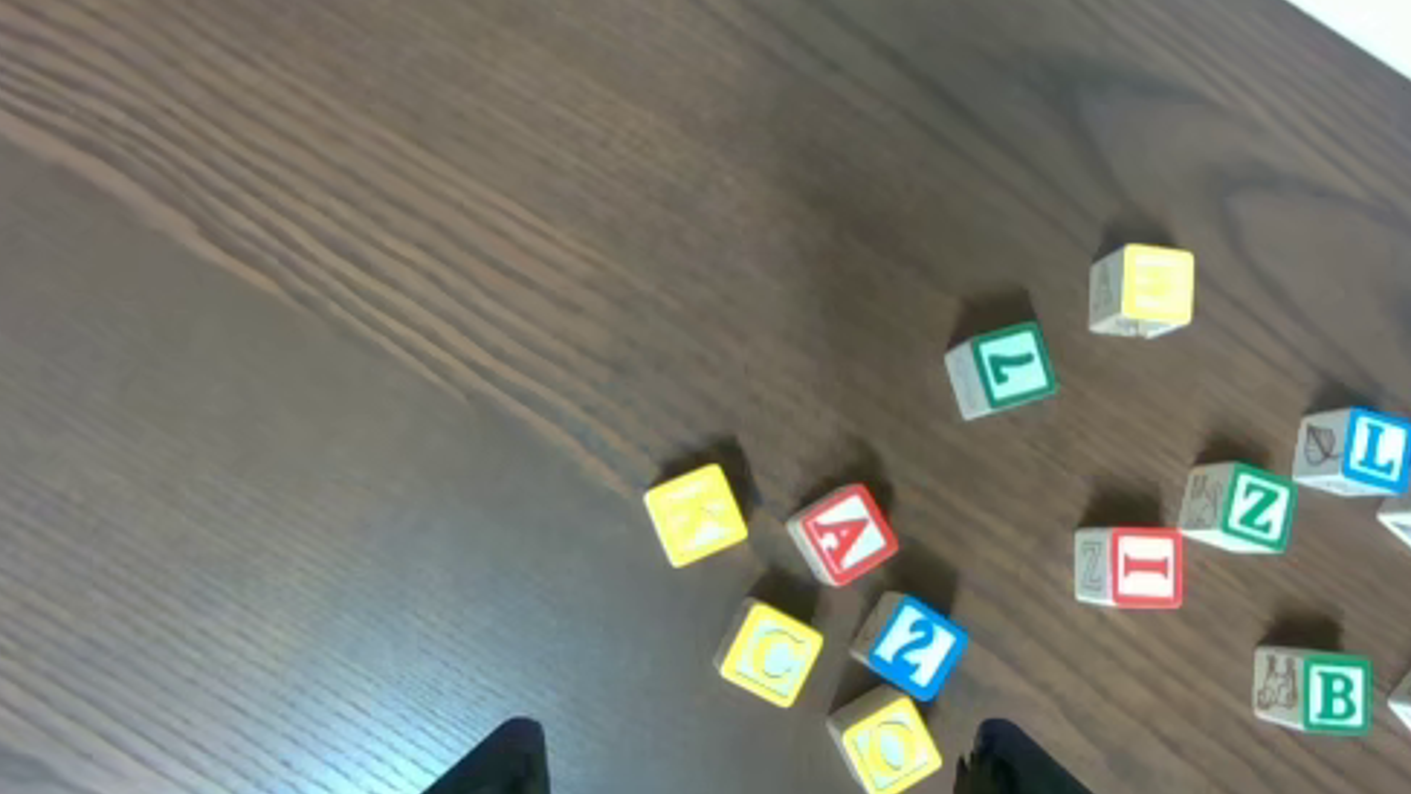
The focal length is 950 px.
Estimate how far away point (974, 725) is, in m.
0.384
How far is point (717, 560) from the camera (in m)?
0.377
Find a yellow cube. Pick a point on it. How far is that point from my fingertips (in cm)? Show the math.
Where the fingertips would meet: pixel (738, 774), depth ≈ 9.5 cm
Yellow cube: pixel (693, 508), depth ≈ 34.8 cm
Ahead = object depth - fingertip depth = 34.8 - 9.5 = 25.3 cm
Right of the fingertips ≈ -1.9 cm
Down from the fingertips ≈ -0.9 cm
Distance = √(ahead² + right² + down²) = √(25.3² + (-1.9)² + (-0.9)²) = 25.4 cm
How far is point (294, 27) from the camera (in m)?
0.378
